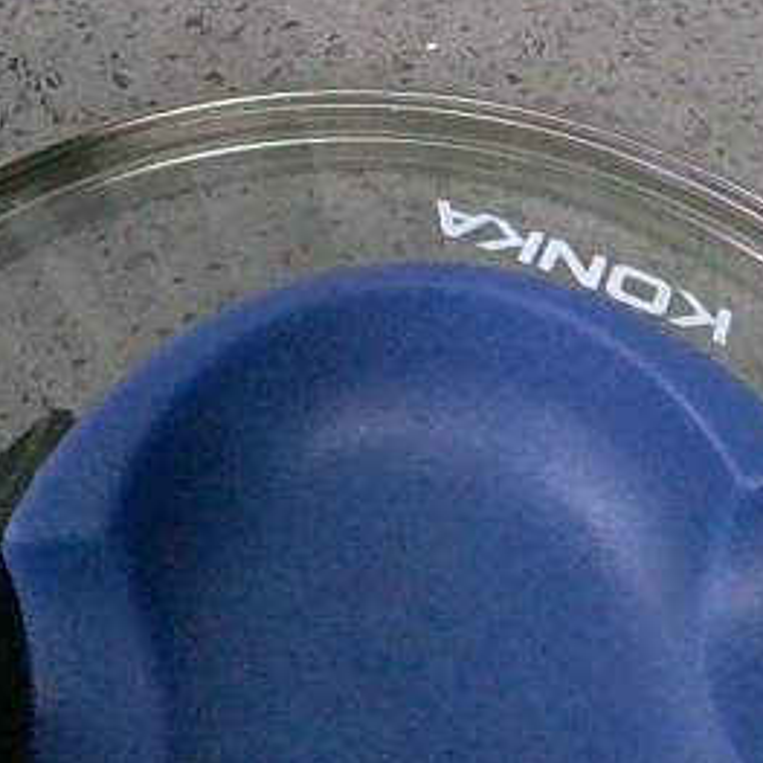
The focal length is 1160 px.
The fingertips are 0.03 m off the floor.
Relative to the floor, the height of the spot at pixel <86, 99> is 0.00 m.
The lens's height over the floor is 0.12 m.
